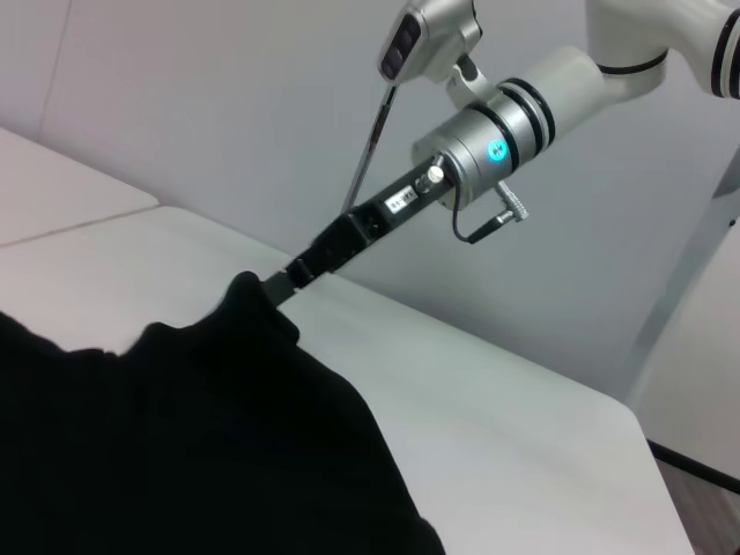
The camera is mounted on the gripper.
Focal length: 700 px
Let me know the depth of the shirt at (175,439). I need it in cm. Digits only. 39.8
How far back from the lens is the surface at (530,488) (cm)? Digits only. 51.7
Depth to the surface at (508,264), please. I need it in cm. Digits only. 79.6
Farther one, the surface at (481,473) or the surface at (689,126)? surface at (689,126)
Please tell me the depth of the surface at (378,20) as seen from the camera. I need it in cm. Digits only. 74.3
